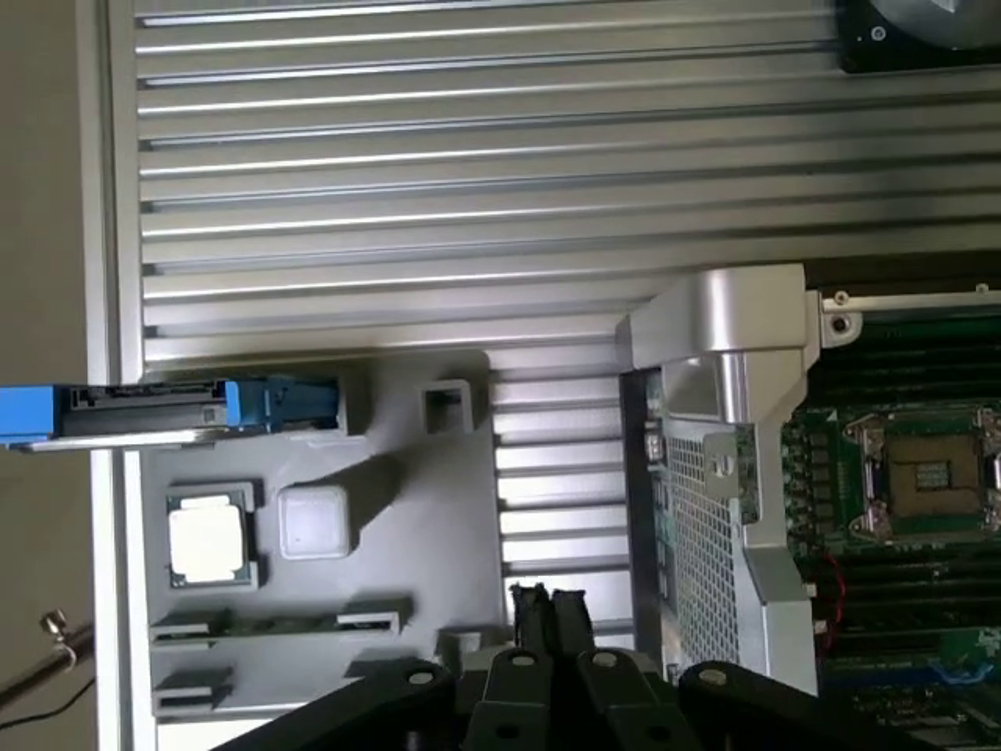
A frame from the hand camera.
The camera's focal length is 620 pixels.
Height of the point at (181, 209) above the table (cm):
0.0
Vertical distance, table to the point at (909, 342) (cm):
1.8
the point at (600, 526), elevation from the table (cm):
0.0
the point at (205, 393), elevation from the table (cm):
15.4
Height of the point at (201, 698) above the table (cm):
2.7
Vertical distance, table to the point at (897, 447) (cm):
1.7
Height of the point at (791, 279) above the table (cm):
16.9
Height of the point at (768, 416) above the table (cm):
15.4
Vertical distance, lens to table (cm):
38.0
